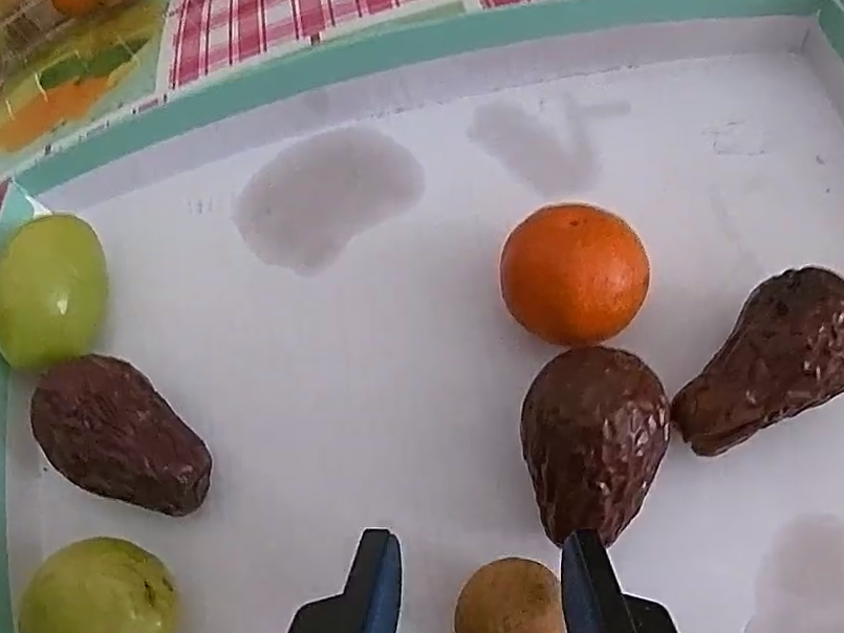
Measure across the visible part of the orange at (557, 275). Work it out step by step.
Actual size ≈ 3.5 cm
Endpoints: (499, 275), (650, 275)
Apparent size = 650 - 499 = 151 px
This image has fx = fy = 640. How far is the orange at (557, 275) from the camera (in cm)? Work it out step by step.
Distance from the camera = focal length · actual size / apparent size = 640 · 3.5 / 151 = 14.8 cm
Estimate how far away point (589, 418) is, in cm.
12.8
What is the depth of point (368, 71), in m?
0.180
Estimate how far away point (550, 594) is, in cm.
13.0
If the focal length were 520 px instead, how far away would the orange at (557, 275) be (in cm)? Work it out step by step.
Distance from the camera = focal length · actual size / apparent size = 520 · 3.5 / 151 = 12.1 cm
